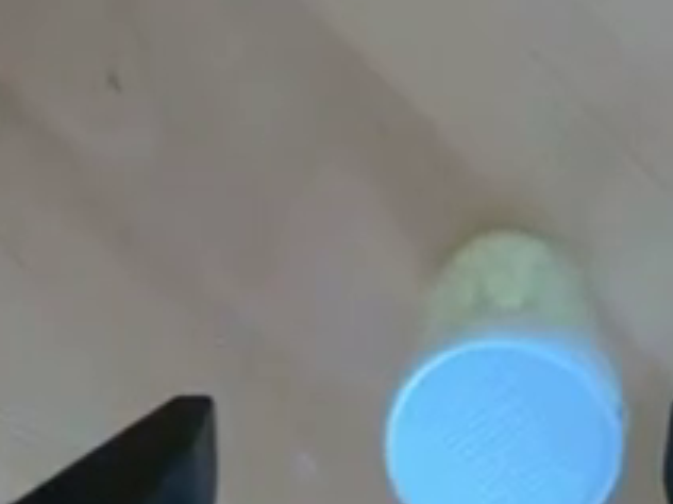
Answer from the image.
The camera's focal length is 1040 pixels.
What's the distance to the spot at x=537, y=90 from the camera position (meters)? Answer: About 0.164 meters
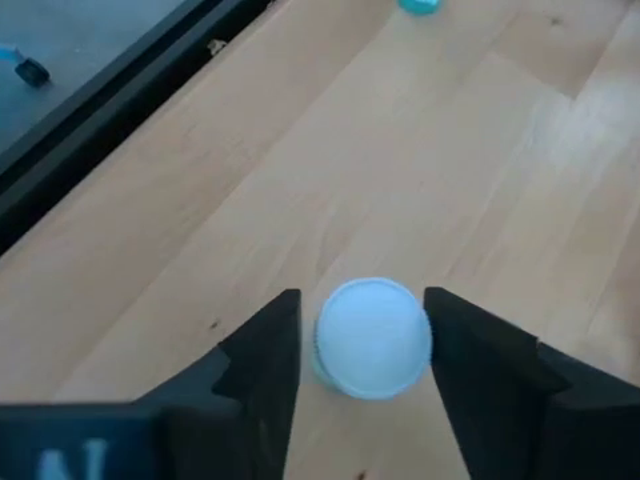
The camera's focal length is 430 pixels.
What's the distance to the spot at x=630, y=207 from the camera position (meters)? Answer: About 0.184 meters
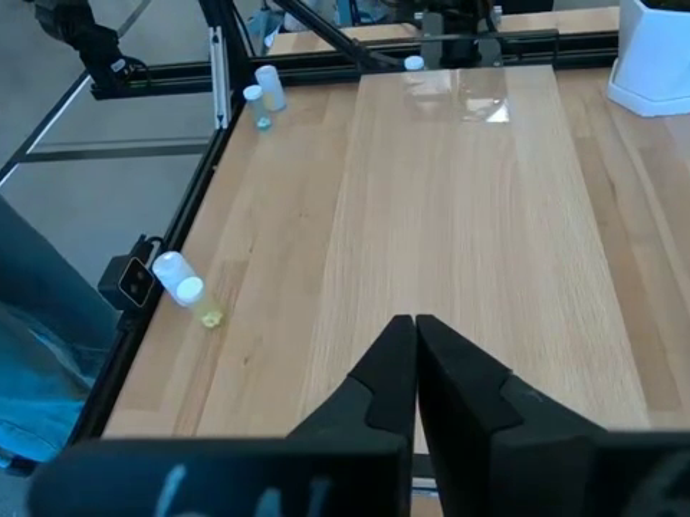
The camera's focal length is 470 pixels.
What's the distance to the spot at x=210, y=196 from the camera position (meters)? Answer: About 0.647 meters
